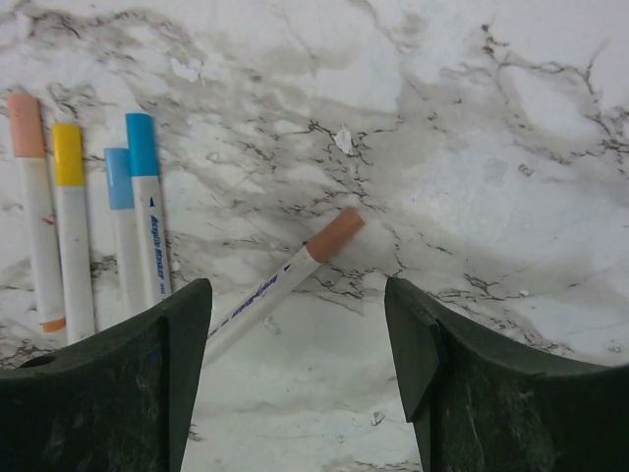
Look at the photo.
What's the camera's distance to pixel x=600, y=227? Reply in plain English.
Close to 19.2 cm.
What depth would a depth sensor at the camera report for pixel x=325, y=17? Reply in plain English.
It's about 18.3 cm away.
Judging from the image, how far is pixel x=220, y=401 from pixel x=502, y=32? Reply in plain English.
My estimate is 23.9 cm.
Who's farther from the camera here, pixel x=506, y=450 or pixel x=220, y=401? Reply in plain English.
pixel x=220, y=401
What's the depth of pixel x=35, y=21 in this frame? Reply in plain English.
Roughly 18.9 cm.
